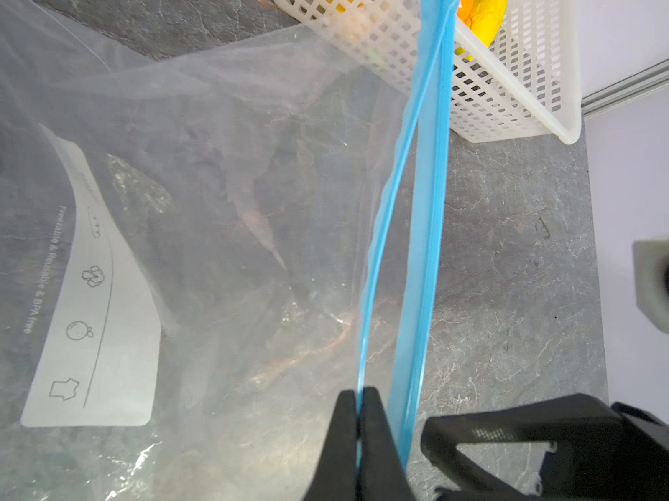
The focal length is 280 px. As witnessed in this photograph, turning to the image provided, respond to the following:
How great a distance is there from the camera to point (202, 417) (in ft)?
0.60

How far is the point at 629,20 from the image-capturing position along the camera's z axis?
17.34 inches

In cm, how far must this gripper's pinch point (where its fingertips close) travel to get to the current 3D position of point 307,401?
13.7

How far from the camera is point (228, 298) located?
0.20 meters

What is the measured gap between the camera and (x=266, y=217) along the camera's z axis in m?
0.21

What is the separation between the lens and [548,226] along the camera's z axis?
44.4 centimetres

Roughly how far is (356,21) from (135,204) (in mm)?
227

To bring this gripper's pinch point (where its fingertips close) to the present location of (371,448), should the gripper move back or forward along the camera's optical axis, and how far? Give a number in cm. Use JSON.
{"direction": "back", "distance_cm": 2.7}

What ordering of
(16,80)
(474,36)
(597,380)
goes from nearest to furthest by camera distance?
(16,80), (474,36), (597,380)

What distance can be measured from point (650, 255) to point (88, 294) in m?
0.26

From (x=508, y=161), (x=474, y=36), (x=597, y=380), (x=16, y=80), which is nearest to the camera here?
(x=16, y=80)

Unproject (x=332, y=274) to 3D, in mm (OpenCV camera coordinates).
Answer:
(0, 18, 237)

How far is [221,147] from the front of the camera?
8.02 inches

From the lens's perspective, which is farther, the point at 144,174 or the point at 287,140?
the point at 287,140

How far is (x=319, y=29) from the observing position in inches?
9.86

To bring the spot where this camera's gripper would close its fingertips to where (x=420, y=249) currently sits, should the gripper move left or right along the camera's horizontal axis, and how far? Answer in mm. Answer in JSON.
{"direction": "right", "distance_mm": 24}

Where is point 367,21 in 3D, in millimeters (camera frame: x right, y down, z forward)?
(31, -193, 249)

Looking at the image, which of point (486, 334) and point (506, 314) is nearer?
point (486, 334)

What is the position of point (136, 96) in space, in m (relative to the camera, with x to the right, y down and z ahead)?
(-0.122, -0.090, 0.182)

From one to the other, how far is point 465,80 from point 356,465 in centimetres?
27.6

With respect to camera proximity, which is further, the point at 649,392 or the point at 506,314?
the point at 649,392

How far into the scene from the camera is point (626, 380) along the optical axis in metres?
0.51

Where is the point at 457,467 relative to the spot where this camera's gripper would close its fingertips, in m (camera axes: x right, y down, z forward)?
(0.048, 0.038, 0.025)

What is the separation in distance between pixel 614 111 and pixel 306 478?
0.86 meters

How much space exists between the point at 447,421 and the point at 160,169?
207 millimetres

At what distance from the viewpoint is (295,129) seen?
0.23 meters

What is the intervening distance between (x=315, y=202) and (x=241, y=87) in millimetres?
97
